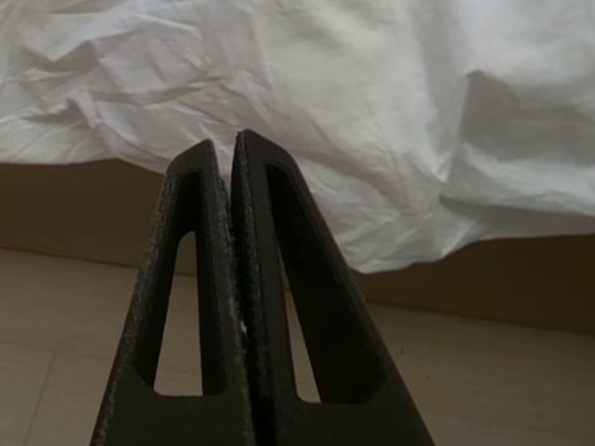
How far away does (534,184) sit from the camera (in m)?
0.541

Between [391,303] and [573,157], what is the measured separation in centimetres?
42.5

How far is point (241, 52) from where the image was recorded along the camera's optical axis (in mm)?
469

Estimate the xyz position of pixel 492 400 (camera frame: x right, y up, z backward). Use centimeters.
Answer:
(20.0, -18.7, -87.4)

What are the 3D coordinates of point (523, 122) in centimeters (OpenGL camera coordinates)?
(13.4, 6.2, -50.4)

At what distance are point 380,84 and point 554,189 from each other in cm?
14.6

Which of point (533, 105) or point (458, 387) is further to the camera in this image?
point (458, 387)

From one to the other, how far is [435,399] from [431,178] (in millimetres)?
431

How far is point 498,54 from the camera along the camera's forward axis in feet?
1.525

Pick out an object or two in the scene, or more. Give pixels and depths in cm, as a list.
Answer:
- bed [17, 204]: 84.7 cm

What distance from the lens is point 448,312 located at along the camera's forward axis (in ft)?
3.072

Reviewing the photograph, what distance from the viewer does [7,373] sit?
80.1cm

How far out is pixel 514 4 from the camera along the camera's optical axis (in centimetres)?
46.2

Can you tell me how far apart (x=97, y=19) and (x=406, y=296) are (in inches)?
20.85

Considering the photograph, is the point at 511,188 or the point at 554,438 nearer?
the point at 511,188

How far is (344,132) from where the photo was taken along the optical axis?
48.1 cm

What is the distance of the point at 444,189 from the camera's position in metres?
0.545

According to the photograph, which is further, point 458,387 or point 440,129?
point 458,387
